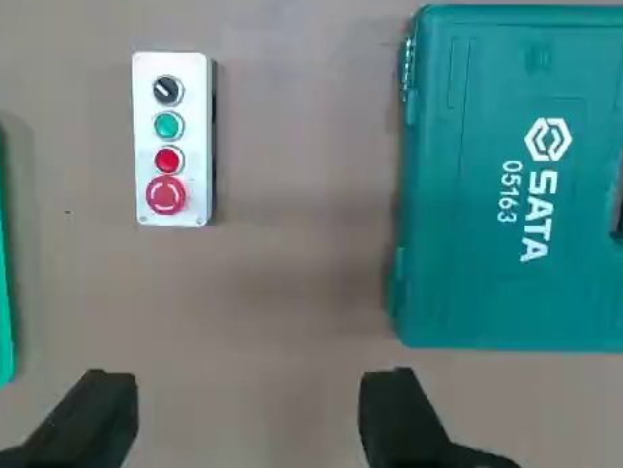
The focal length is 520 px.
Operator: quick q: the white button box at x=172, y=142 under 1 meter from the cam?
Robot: Yes.
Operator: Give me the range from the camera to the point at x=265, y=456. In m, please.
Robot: Approximately 0.675 meters.
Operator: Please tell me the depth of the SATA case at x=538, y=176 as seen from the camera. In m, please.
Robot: Approximately 0.512 meters.
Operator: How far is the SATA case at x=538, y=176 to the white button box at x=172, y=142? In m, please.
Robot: Approximately 0.355 meters.
